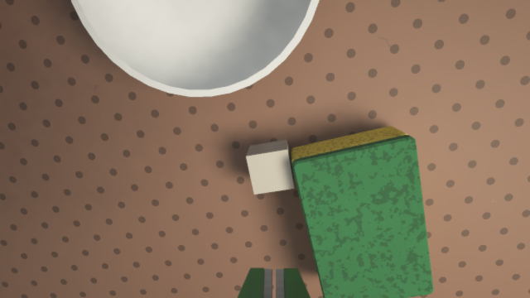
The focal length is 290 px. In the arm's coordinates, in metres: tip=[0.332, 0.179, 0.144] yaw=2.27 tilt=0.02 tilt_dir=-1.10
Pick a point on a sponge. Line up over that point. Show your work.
Sponge: pixel (365, 214)
Spot straight below the gripper: (277, 176)
Gap right in the image ≈ 0.045 m
Gap up in the image ≈ -0.009 m
Image right, in the arm's axes = (cos(yaw), sin(yaw)) = (cos(2.27), sin(2.27)) = (-0.644, 0.765)
Image up, in the arm's axes = (-sin(yaw), cos(yaw)) = (-0.765, -0.644)
Move = gap right × image right + gap up × image up = 0.045 × (-0.644, 0.765) + (-0.009) × (-0.765, -0.644) = (-0.022, 0.040) m
Target = tip + move = (0.332, 0.179) + (-0.022, 0.040) = (0.310, 0.219) m
Distance to move = √((-0.022)² + 0.040²) = 0.046 m
Lined up to begin with (within 0.02 m)? 0.046 ≥ 0.02, so no
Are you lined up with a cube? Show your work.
Cube: pixel (270, 167)
Spot straight below the gripper: (277, 176)
Gap right in the image ≈ -0.003 m
Gap up in the image ≈ 0.013 m
Image right, in the arm's axes = (cos(yaw), sin(yaw)) = (cos(2.27), sin(2.27)) = (-0.644, 0.765)
Image up, in the arm's axes = (-sin(yaw), cos(yaw)) = (-0.765, -0.644)
Move = gap right × image right + gap up × image up = -0.003 × (-0.644, 0.765) + 0.013 × (-0.765, -0.644) = (-0.008, -0.011) m
Target = tip + move = (0.332, 0.179) + (-0.008, -0.011) = (0.324, 0.168) m
Distance to move = √((-0.008)² + (-0.011)²) = 0.014 m
Lined up (within 0.02 m)? 0.014 < 0.02, so yes
